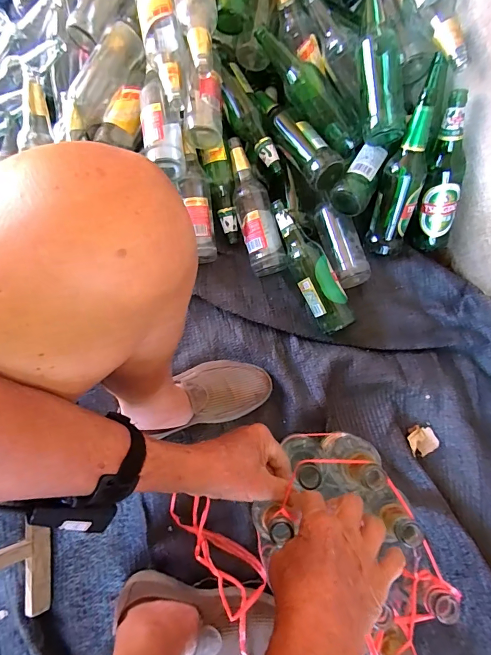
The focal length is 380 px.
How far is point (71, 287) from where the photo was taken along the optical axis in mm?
211

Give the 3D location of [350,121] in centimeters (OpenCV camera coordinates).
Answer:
(18.8, -37.0, 67.5)

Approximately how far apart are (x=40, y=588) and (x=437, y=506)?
637mm

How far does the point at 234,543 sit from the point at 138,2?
0.92m

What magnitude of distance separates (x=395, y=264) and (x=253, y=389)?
368 millimetres

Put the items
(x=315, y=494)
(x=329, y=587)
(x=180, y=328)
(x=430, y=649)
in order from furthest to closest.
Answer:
(x=430, y=649) → (x=315, y=494) → (x=180, y=328) → (x=329, y=587)

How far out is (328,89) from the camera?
2.192 ft

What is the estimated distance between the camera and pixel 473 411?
0.66 meters

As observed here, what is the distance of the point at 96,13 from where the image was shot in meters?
0.74

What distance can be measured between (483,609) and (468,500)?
15.3cm

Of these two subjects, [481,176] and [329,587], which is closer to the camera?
[329,587]

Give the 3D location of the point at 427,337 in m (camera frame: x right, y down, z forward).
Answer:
(0.335, 0.018, 0.693)

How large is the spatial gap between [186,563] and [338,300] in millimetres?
511

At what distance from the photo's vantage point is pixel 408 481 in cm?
63.0

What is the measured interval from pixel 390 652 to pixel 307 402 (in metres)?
0.33

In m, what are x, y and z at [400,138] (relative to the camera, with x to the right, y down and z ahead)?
(0.267, -0.324, 0.647)

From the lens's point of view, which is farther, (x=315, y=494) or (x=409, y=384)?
(x=409, y=384)

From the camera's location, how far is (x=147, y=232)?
219 millimetres

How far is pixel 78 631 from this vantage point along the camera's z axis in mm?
570

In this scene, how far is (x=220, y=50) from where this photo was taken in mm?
720

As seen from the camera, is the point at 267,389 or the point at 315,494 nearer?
the point at 315,494

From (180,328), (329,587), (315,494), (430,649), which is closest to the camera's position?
(329,587)

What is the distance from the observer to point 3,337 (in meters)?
0.22
